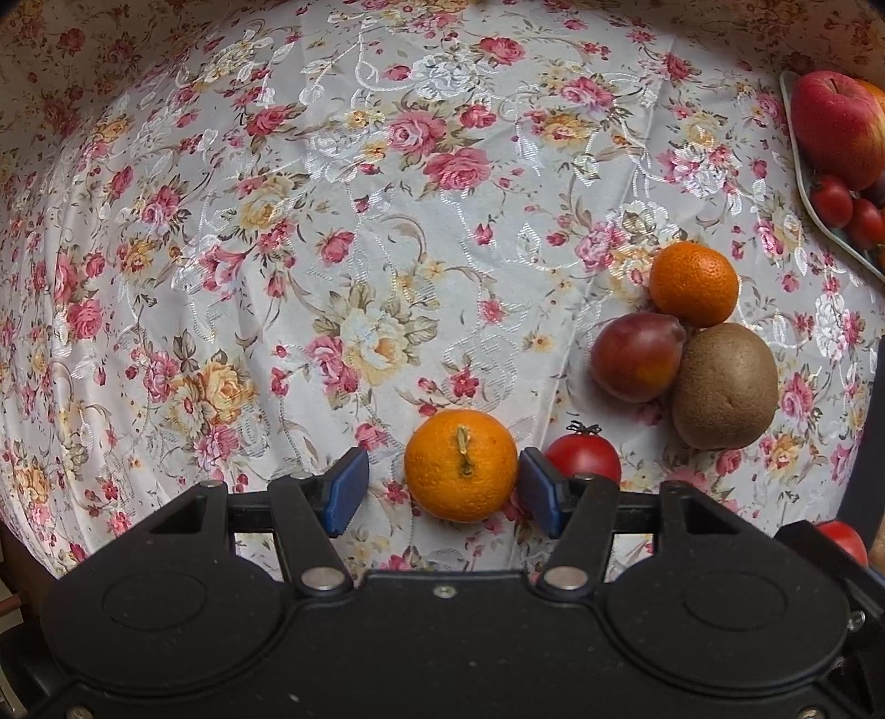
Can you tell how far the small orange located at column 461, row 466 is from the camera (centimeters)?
13.4 cm
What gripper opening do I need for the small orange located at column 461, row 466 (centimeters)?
4.0 cm
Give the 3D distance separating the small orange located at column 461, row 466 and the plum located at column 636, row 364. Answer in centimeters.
7.3 cm
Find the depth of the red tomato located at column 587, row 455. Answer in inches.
5.6 in
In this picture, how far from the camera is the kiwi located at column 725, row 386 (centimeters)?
12.7 cm
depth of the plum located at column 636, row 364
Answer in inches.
5.5 in
